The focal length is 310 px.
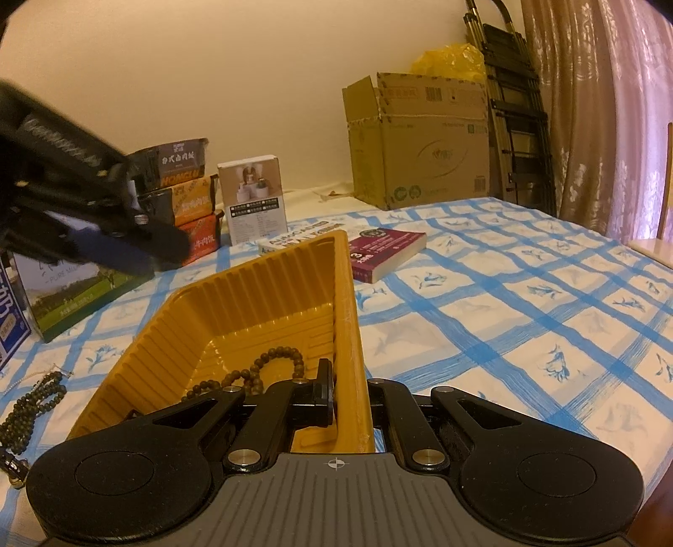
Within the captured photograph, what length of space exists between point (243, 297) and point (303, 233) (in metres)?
0.317

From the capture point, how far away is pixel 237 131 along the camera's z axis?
3.577 feet

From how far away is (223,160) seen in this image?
111.9 cm

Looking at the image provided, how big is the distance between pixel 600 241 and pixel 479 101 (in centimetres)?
56.9

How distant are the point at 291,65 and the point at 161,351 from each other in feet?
4.128

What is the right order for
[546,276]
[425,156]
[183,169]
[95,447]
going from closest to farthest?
[95,447], [546,276], [183,169], [425,156]

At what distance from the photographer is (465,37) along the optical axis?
115.3cm

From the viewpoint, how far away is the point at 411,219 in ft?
2.391

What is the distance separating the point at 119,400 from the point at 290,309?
19.8 cm

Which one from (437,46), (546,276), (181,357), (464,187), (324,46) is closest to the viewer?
(181,357)

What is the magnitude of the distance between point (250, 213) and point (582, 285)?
2.150ft

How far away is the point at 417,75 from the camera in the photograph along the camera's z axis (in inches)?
28.23

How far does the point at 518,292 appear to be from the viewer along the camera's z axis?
1.228ft

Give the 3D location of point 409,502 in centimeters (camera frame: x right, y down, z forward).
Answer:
(1.2, 3.6, 4.4)

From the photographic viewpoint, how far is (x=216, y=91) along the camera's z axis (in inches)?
39.19

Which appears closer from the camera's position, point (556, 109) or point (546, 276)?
point (546, 276)

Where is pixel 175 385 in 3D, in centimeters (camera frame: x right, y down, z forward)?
(-13.9, 8.1, 23.8)

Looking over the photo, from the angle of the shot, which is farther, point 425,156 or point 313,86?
point 313,86

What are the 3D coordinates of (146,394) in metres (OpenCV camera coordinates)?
(-0.149, 0.081, 0.204)

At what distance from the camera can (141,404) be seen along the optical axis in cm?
19.5

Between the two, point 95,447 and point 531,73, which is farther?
point 531,73

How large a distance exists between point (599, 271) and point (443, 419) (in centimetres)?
54.9

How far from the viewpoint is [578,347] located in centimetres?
25.6
